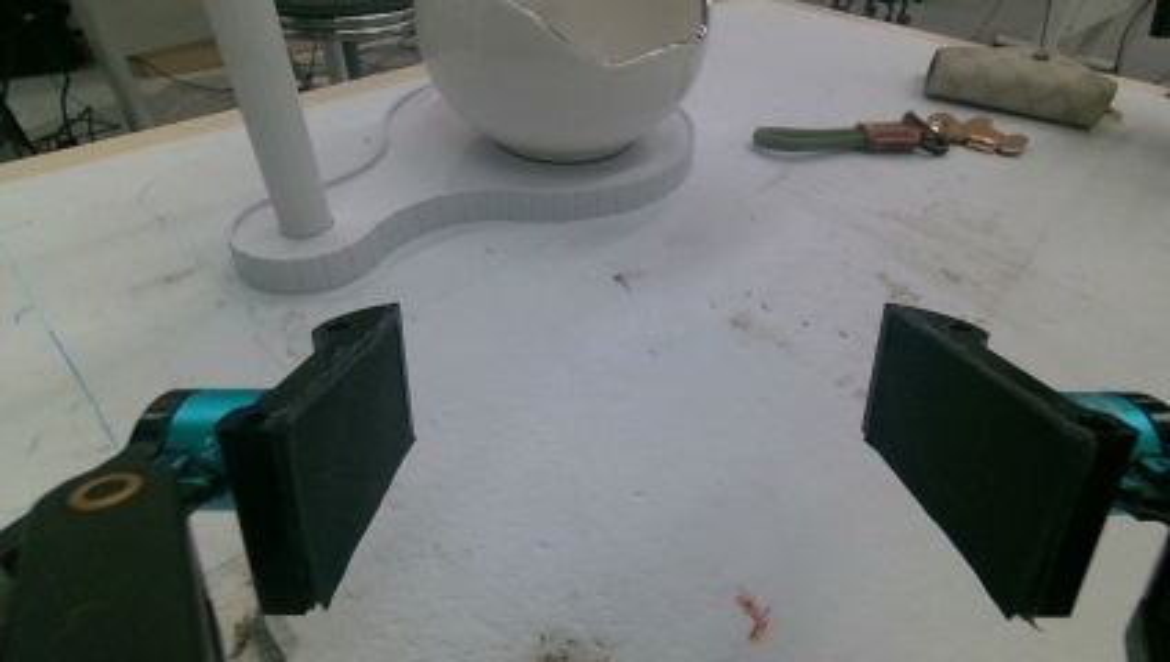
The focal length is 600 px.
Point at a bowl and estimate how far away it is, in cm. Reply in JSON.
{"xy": [561, 75], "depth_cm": 24.1}
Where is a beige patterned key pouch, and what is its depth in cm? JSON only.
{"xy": [1025, 81], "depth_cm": 39.9}
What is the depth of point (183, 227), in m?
0.263
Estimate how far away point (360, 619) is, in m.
0.141
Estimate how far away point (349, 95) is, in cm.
37.8
